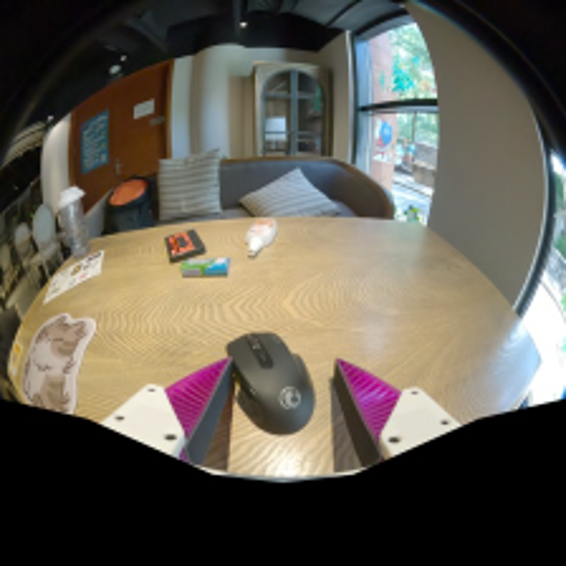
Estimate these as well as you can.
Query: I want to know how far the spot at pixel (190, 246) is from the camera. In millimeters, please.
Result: I'd say 431 mm.
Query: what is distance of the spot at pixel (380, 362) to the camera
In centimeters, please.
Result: The camera is 22.8 cm from the spot at pixel (380, 362).
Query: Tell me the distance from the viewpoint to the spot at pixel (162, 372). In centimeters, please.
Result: The depth is 21.2 cm.
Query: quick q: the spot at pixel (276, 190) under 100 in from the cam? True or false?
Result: true
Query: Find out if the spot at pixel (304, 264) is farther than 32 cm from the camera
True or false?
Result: true
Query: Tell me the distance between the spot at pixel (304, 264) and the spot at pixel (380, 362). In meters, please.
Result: That's roughly 0.229 m.
